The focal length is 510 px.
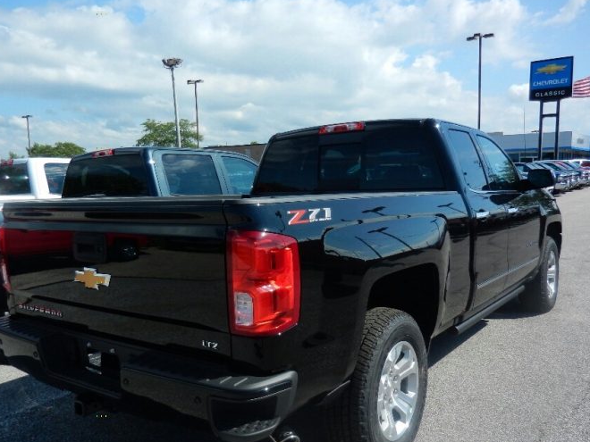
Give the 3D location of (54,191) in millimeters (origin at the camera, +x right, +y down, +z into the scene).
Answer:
(-3760, -461, 7779)

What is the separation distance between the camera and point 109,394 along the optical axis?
2380 mm

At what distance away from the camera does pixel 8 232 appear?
310 cm

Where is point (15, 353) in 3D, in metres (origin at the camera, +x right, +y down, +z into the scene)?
(-1.59, 0.75, 2.81)

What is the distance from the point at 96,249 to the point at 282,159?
7.46 ft

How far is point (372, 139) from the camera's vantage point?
13.2 feet

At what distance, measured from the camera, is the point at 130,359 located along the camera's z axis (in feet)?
7.69

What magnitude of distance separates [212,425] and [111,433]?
1556 mm

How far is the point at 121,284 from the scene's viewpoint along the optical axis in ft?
7.98

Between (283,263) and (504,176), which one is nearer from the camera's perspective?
(283,263)

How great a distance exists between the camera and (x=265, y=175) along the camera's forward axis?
4574 millimetres

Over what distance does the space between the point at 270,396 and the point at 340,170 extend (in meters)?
2.45

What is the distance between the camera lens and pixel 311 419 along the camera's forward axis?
2.81 metres

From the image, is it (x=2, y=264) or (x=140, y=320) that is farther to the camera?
(x=2, y=264)

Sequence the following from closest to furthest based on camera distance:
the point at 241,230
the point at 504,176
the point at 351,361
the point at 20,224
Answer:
the point at 241,230 → the point at 351,361 → the point at 20,224 → the point at 504,176

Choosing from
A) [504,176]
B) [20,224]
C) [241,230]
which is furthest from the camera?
[504,176]

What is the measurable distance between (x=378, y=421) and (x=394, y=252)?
2.93 ft

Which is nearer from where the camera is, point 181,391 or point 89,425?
point 181,391

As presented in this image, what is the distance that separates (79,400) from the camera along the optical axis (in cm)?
250

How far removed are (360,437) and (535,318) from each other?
3.79 meters

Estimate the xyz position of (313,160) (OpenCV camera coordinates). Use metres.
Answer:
(0.15, -0.51, 4.28)

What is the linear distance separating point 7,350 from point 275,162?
2.58m

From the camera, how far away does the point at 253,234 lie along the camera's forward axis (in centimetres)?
203
